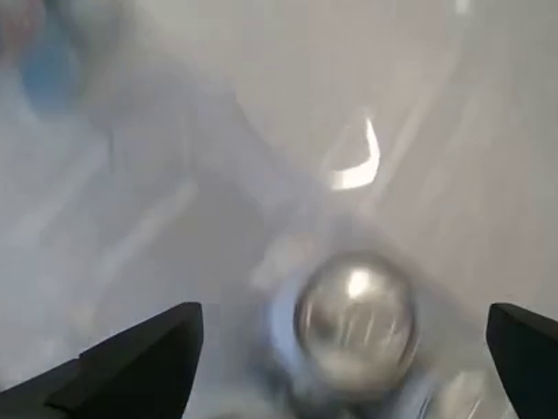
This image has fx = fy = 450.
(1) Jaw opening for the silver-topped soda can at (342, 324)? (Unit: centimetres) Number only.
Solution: 10.0
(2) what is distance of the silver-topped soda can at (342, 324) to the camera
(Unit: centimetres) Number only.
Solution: 30.3
